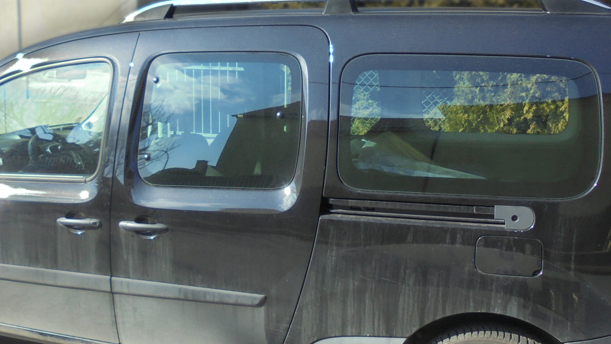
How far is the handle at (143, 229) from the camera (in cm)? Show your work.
Endpoints: (118, 226), (168, 230)
Physical span ≈ 21.4 cm
Span in the image = √((168 - 118)² + (230 - 226)²) = 50 px
Focal length ≈ 710 px
Depth = focal length · physical span / span in the image = 710 · 21.4 / 50 = 303.9 cm
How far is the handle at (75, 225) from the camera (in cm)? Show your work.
Endpoints: (57, 223), (101, 225)
Physical span ≈ 19.7 cm
Span in the image = √((101 - 57)² + (225 - 223)²) = 44 px
Depth = focal length · physical span / span in the image = 710 · 19.7 / 44 = 317.9 cm
